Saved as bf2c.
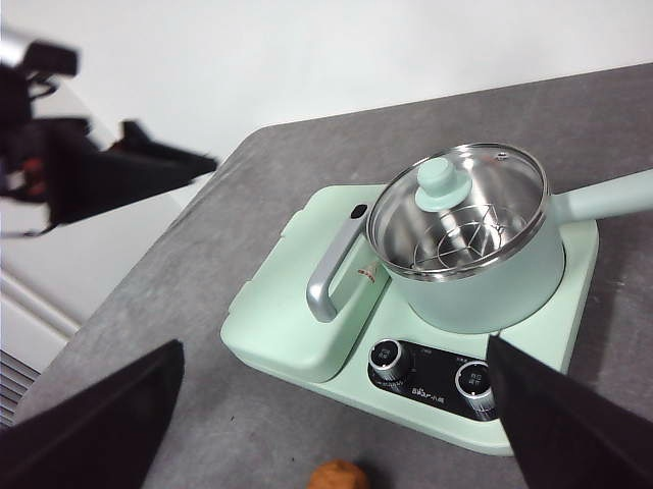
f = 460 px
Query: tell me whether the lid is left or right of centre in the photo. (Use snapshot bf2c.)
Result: right
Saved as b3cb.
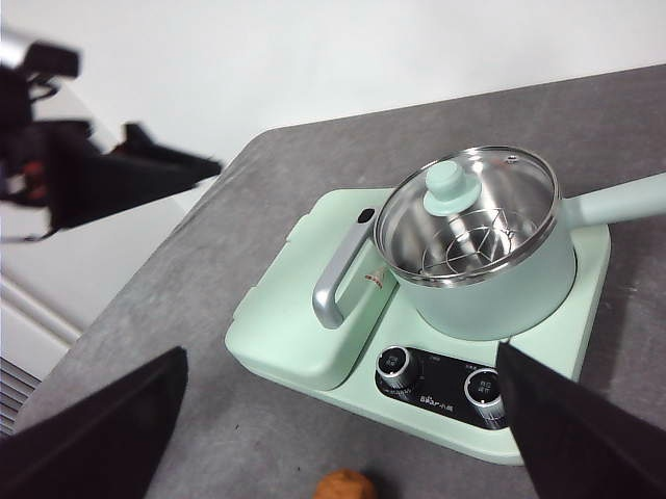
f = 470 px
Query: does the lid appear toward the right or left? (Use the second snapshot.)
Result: right
